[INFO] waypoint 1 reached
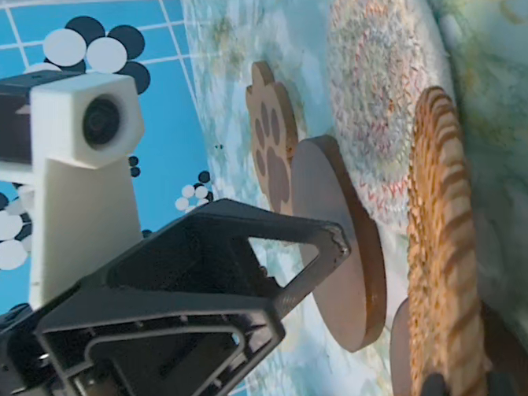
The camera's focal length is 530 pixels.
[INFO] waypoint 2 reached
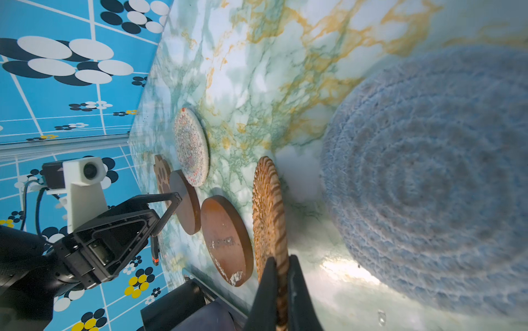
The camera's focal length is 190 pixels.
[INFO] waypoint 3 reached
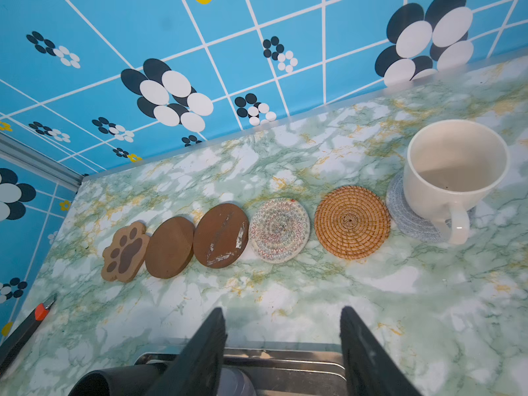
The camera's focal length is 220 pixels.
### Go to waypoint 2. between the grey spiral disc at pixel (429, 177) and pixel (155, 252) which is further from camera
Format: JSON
{"estimate": "pixel (155, 252)"}

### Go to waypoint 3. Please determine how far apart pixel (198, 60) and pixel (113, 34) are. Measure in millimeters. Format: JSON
{"estimate_mm": 138}

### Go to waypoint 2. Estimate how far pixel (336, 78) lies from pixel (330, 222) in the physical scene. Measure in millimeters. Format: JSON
{"estimate_mm": 86}

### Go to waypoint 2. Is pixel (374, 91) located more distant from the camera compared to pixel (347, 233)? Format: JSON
{"estimate": false}

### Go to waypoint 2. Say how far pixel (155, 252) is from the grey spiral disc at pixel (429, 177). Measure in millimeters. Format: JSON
{"estimate_mm": 815}

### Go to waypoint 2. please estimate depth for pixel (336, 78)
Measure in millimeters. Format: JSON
{"estimate_mm": 104}

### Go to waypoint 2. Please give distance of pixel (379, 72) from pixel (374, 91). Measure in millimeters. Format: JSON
{"estimate_mm": 8}

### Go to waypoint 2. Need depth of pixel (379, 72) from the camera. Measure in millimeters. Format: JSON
{"estimate_mm": 85}

